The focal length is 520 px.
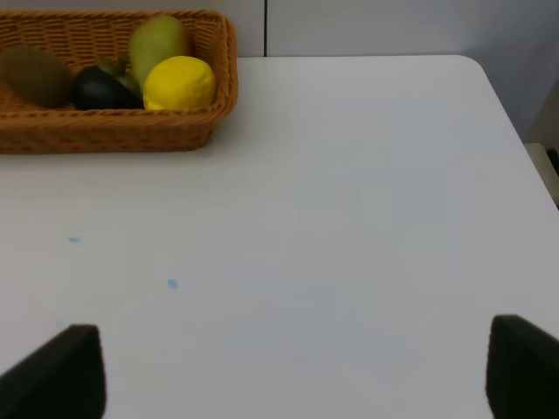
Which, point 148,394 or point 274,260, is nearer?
point 148,394

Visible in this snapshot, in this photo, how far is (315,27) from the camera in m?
0.650

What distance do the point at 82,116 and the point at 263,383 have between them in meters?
0.281

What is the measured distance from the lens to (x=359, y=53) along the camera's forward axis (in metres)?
0.679

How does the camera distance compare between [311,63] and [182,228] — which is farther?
[311,63]

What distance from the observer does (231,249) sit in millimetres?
460

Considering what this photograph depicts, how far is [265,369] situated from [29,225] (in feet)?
0.825

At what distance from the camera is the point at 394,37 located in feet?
2.178

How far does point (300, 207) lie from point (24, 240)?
0.246m

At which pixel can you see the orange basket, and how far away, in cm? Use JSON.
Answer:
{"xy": [114, 131], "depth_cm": 49.8}

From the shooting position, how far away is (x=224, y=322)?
41.1 centimetres

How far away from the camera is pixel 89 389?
11.1 centimetres

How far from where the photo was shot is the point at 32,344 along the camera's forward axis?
0.395 m

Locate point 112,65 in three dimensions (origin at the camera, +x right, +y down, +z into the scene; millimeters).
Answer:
(-166, -147, 527)

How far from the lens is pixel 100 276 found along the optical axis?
43.8 centimetres

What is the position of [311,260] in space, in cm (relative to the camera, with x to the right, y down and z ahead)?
(2.8, 4.1, 45.4)

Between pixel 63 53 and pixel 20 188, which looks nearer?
pixel 20 188

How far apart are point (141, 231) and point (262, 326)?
5.71 inches
